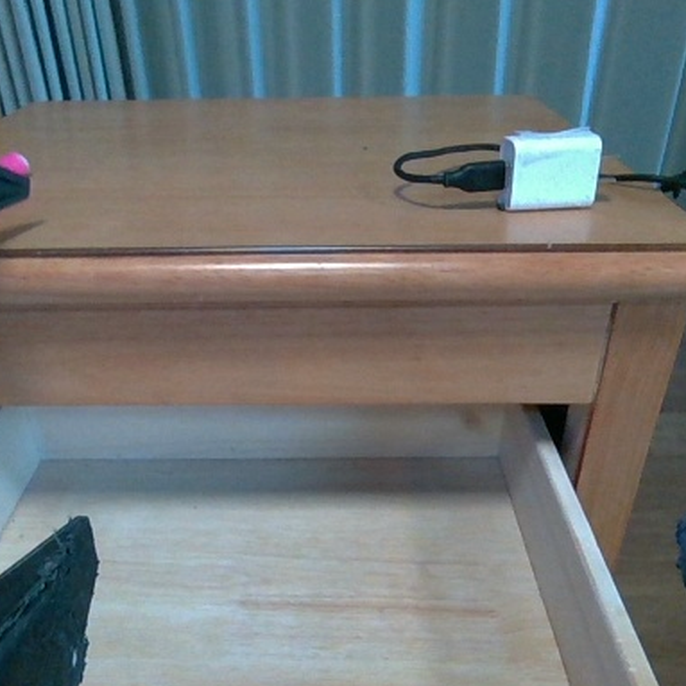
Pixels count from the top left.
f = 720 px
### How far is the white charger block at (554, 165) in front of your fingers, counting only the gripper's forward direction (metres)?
0.29 m.

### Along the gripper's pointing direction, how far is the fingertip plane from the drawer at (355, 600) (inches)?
8 in.

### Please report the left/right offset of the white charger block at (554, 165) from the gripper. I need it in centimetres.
Right: 11 cm.

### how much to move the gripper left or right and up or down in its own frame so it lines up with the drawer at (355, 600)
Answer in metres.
Right: 0.01 m; down: 0.25 m.

